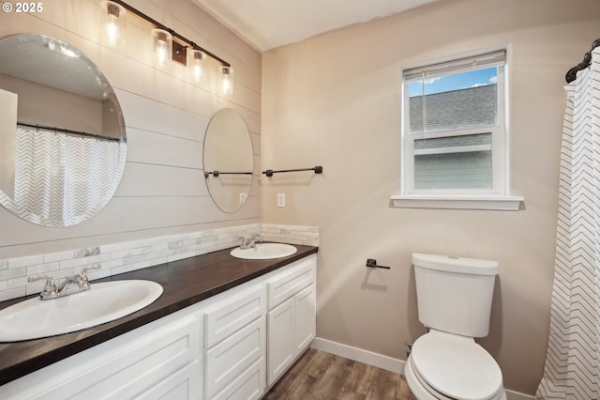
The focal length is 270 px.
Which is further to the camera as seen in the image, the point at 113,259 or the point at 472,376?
the point at 113,259

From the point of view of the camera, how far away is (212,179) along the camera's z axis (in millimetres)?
1901

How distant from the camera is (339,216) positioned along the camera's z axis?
2.05 m

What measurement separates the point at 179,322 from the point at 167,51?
1.40 meters

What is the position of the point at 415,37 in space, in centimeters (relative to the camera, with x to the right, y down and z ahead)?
(78, -109, 181)

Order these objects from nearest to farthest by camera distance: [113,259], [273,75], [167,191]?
1. [113,259]
2. [167,191]
3. [273,75]

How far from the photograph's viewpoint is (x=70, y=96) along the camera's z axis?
1227 mm

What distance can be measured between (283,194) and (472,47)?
5.30 feet

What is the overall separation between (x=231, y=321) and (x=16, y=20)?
1515mm

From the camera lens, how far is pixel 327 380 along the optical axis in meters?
1.78

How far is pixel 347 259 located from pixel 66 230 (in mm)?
1647

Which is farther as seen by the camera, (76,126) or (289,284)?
(289,284)

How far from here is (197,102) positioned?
1791 millimetres

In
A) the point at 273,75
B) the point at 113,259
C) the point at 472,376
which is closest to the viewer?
the point at 472,376

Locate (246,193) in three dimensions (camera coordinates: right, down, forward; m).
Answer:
(-0.44, -0.05, 2.21)

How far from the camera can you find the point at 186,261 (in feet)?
5.37

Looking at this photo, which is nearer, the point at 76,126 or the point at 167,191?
the point at 76,126

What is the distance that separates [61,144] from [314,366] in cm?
198

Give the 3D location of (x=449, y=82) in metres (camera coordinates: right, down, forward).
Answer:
(1.00, -0.79, 1.81)

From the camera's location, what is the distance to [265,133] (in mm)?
2389

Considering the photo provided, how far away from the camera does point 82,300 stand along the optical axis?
1.08m

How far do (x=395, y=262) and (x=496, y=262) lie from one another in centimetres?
57

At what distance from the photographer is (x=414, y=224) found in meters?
1.80
